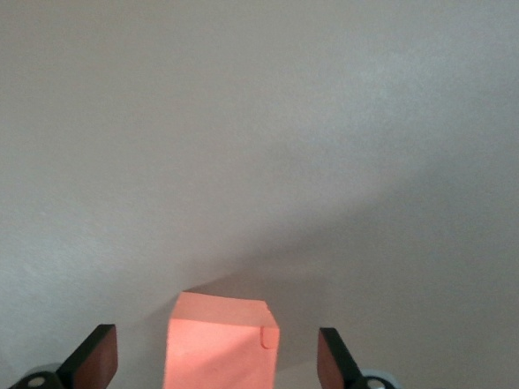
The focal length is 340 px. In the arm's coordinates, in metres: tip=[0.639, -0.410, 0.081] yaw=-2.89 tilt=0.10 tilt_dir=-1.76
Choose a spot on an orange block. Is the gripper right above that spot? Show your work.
Orange block: at (221, 355)
Where the gripper would land: (218, 327)
Offset right in the picture ~ 0.001 m
Offset up in the picture ~ -0.015 m
Picture right, in the arm's axes = (cos(yaw), sin(yaw)) = (cos(-2.89), sin(-2.89)) = (-0.969, -0.249)
Picture up, in the arm's axes = (-sin(yaw), cos(yaw)) = (0.249, -0.969)
Move = offset right * picture right + offset up * picture up = 0.001 * (-0.969, -0.249) + (-0.015) * (0.249, -0.969) = (-0.005, 0.014) m
Goal = tip + move = (0.639, -0.410) + (-0.005, 0.014) = (0.634, -0.396) m
Distance to move = sqrt((-0.005)**2 + 0.014**2) = 0.015 m
Lined up (within 0.02 m)? 0.015 < 0.02, so yes
